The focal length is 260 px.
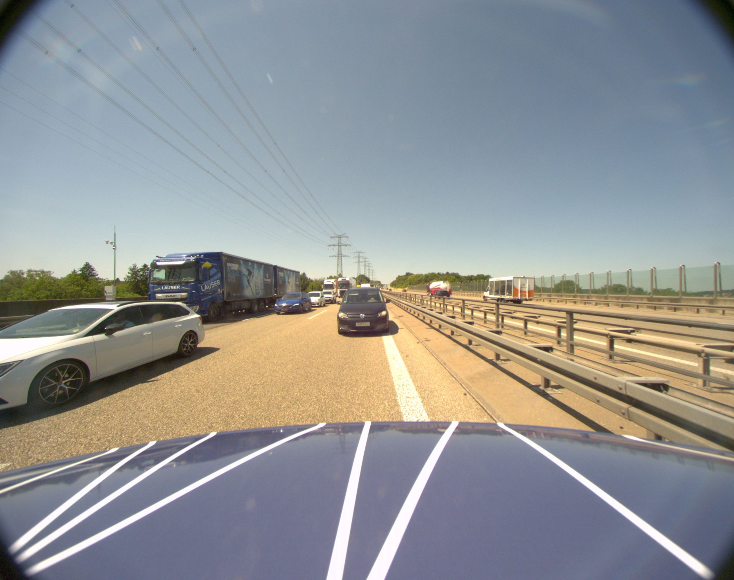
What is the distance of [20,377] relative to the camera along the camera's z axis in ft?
10.8

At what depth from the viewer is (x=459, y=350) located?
251 inches

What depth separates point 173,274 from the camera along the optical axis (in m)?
13.8

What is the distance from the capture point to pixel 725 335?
9897 millimetres

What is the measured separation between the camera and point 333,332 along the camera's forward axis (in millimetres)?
10261

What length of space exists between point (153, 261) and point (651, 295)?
118 ft

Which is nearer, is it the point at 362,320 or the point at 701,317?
the point at 362,320

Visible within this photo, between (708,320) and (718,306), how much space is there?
2.82 meters

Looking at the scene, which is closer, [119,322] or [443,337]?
[119,322]

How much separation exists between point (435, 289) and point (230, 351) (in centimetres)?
5818

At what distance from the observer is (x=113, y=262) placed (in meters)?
16.5

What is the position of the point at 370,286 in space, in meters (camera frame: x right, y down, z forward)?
(0.32, -1.21, 47.96)

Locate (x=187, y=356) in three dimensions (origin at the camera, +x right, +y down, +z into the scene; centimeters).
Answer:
(-445, 156, 635)

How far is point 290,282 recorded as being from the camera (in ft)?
88.5

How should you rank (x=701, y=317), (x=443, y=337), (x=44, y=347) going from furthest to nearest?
(x=701, y=317), (x=443, y=337), (x=44, y=347)

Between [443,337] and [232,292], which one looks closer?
[443,337]

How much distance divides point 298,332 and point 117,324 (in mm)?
5756

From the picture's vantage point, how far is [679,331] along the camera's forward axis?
1050 cm

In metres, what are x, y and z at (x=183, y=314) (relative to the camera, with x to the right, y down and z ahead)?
(-4.72, 0.54, 6.56)

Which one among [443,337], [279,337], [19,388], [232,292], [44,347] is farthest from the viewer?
[232,292]

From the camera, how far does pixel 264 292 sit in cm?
2051

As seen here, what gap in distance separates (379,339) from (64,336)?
7.20 meters

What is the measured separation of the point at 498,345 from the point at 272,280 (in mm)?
20728
